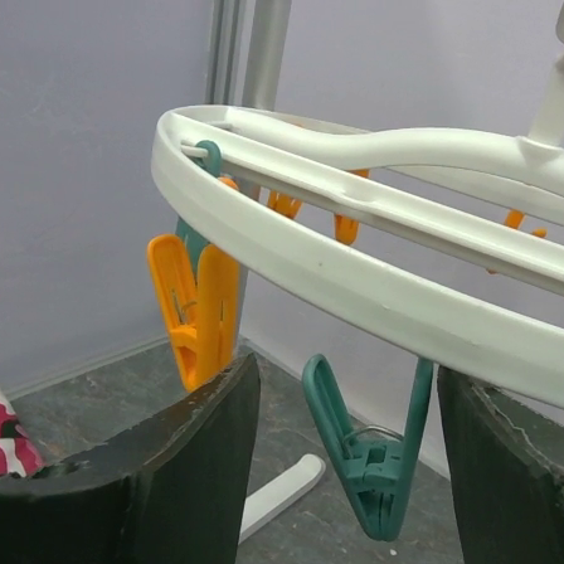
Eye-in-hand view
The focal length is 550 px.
(1) Which direction and how far sideways to align the fingertips with the teal clip at pixel <369, 466>, in m? Tell me briefly.
Solution: Around 0.006m to the right.
